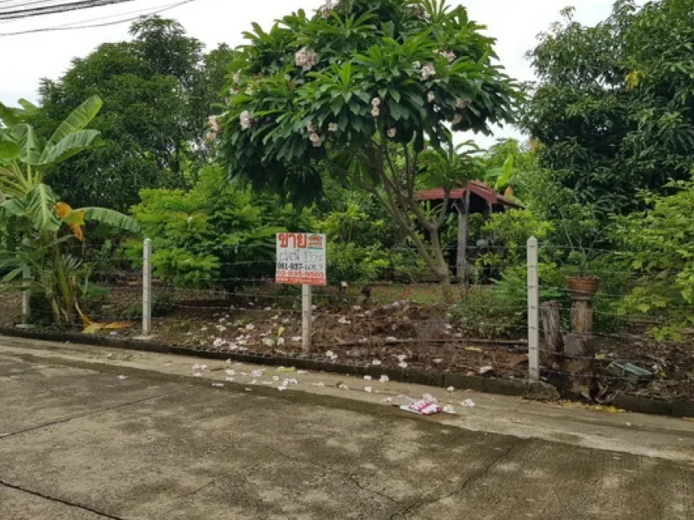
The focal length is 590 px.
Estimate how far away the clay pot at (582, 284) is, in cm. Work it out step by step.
Endpoints: (566, 284), (598, 285)
Physical size ≈ 29.7 cm
Size in pixels = √((598 − 566)² + (285 − 284)²) = 32 px
Distance = focal length × physical size / size in pixels = 590 × 29.7 / 32 = 547.6 cm
